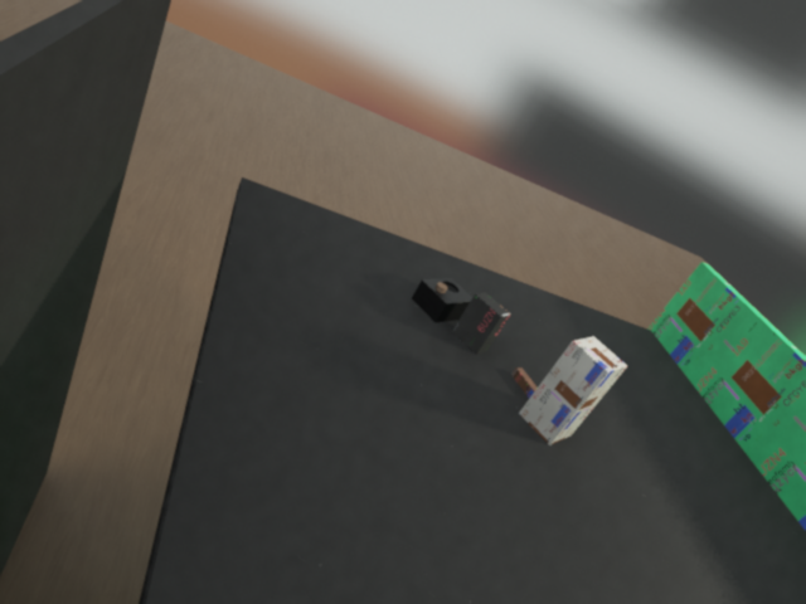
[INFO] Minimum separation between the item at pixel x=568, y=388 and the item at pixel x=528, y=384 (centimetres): 0.7
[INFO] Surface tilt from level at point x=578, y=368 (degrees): 90
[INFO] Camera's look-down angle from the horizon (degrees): 27
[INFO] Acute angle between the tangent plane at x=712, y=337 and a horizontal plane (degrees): 90
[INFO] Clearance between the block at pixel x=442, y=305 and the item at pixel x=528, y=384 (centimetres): 12.5
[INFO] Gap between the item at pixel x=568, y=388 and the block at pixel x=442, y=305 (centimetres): 18.9
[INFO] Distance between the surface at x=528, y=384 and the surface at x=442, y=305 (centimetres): 16.9
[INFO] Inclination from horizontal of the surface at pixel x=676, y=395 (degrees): 0
